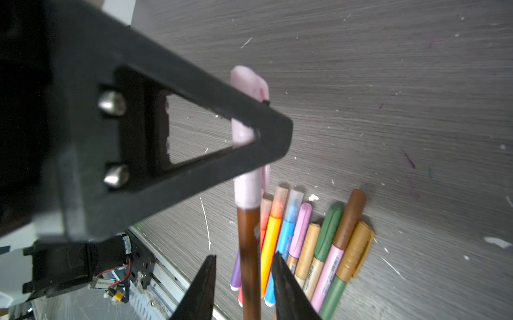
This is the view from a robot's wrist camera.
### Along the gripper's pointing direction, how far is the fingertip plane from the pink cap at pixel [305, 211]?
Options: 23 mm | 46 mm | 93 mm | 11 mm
93 mm

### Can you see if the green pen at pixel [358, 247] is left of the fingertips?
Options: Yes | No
No

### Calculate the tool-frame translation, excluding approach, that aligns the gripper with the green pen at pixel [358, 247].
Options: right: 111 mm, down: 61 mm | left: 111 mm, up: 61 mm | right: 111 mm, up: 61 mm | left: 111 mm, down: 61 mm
right: 111 mm, down: 61 mm

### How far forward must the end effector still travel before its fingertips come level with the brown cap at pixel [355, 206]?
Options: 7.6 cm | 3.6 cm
7.6 cm

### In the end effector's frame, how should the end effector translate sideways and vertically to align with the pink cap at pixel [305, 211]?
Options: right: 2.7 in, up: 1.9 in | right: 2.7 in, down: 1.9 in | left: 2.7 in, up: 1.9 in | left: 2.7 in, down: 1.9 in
right: 2.7 in, down: 1.9 in

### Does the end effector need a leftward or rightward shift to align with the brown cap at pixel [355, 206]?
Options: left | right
right

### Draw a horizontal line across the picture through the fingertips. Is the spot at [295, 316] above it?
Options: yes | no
no

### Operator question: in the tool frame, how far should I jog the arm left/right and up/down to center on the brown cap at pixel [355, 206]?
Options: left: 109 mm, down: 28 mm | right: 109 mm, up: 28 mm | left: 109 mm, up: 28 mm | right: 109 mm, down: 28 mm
right: 109 mm, down: 28 mm

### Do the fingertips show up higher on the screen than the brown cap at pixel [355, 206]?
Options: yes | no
no

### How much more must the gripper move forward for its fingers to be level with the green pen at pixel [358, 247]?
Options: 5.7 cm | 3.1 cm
5.7 cm

